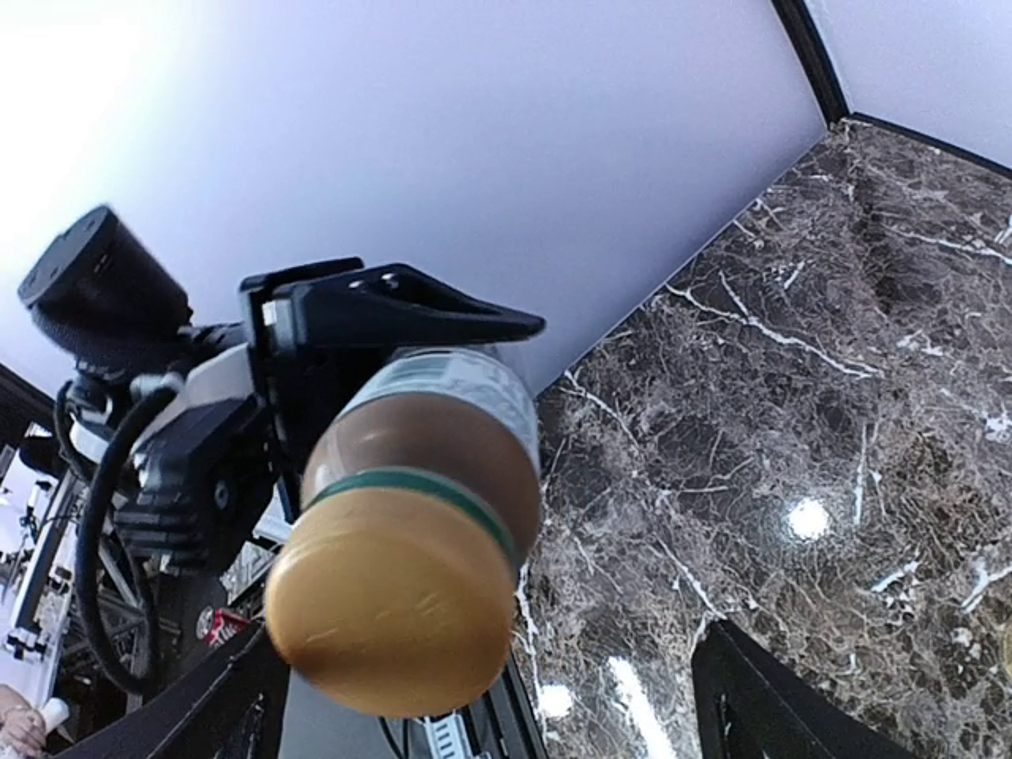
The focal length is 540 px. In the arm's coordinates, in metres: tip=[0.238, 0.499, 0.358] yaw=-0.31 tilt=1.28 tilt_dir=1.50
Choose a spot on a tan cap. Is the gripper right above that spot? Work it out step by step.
Tan cap: pixel (391, 585)
Where the gripper would land: (493, 655)
Offset right in the picture ≈ 0.009 m (measured parallel to the ground, though from here the point appears left of the landing spot)
Offset up in the picture ≈ 0.003 m
Picture right, in the arm's axes = (cos(yaw), sin(yaw)) = (cos(-0.31), sin(-0.31)) = (0.952, -0.305)
Picture up, in the arm's axes = (-sin(yaw), cos(yaw)) = (0.305, 0.952)
Move = offset right * picture right + offset up * picture up = 0.009 * (0.952, -0.305) + 0.003 * (0.305, 0.952) = (0.009, 0.000) m
New position = tip + move = (0.238, 0.499) + (0.009, 0.000) = (0.247, 0.499) m
Length of the move = sqrt(0.009^2 + 0.000^2) = 0.009 m
Lined up (within 0.02 m)? 0.009 < 0.02, so yes
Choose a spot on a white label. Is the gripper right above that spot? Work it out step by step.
White label: pixel (451, 380)
Where the gripper would land: (493, 655)
Offset right in the picture ≈ 0.003 m
Offset up in the picture ≈ 0.058 m
Picture right, in the arm's axes = (cos(yaw), sin(yaw)) = (cos(-0.31), sin(-0.31)) = (0.952, -0.305)
Picture up, in the arm's axes = (-sin(yaw), cos(yaw)) = (0.305, 0.952)
Move = offset right * picture right + offset up * picture up = 0.003 * (0.952, -0.305) + 0.058 * (0.305, 0.952) = (0.021, 0.054) m
New position = tip + move = (0.238, 0.499) + (0.021, 0.054) = (0.259, 0.553) m
Length of the move = sqrt(0.021^2 + 0.054^2) = 0.058 m
Lined up (within 0.02 m)? 0.058 >= 0.02, so no
